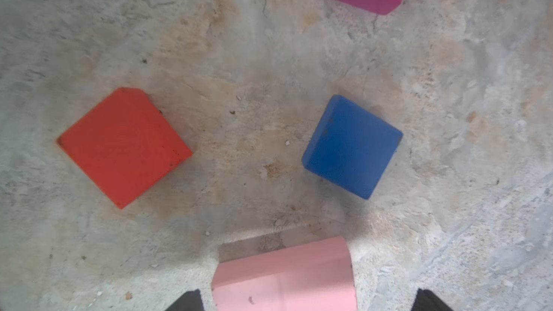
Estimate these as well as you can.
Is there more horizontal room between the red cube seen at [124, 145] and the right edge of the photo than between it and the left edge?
Yes
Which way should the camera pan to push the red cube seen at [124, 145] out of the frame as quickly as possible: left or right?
Right
